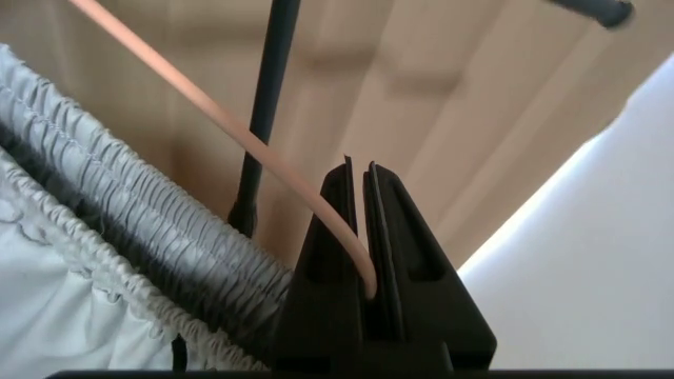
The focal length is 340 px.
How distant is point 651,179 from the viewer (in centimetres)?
63.5

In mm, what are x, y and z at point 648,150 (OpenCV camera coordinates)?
(594, -77, 637)

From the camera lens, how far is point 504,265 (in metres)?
0.918

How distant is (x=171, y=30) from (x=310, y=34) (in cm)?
18.7

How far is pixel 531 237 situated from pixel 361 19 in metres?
0.678

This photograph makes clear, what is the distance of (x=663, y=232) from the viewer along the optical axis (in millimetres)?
620

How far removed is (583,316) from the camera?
2.436 feet

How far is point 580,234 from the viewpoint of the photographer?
0.746 metres

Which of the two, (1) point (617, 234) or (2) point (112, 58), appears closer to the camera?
(2) point (112, 58)

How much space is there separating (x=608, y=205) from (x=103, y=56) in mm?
926

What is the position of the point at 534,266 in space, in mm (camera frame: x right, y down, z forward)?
(498, 192, 844)

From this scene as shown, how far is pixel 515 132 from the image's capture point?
2.300 feet

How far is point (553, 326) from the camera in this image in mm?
802

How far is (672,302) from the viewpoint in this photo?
2.007 ft

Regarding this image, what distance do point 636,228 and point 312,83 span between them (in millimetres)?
683

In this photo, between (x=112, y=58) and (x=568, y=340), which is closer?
(x=112, y=58)

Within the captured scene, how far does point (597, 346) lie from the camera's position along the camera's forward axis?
71.8cm

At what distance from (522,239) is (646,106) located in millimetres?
383

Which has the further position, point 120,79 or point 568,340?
point 568,340

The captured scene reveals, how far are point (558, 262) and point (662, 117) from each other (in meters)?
0.358

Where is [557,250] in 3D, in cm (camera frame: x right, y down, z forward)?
(52.2, 14.0, 79.1)
